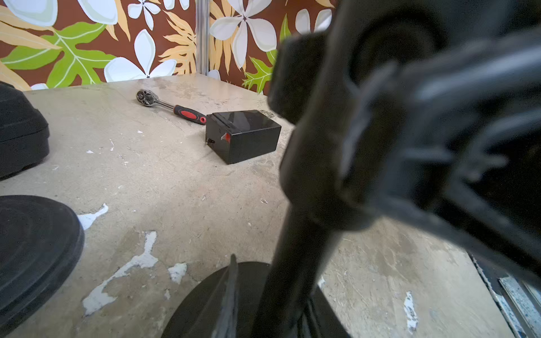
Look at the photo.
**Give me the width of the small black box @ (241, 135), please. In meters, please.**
0.079 m.

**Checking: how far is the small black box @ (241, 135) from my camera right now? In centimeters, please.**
26.0 cm.

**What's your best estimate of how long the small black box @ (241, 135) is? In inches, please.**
4.6 in.

